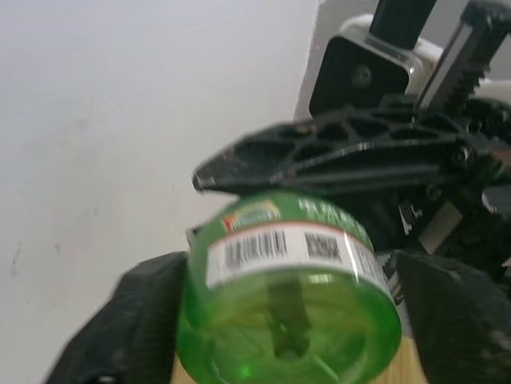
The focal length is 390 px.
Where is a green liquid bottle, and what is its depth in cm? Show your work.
Location: (290, 322)
Opposite edges: (185, 285), (396, 315)
Size in pixels = sqrt((396 - 185)**2 + (315 - 285)**2) = 213 px
True size ~ 4.8 cm
Distance = focal length * true size / size in pixels = 390 * 4.8 / 213 = 8.8 cm
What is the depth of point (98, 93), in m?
0.226
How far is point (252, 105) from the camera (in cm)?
44.9
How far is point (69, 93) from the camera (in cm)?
20.7
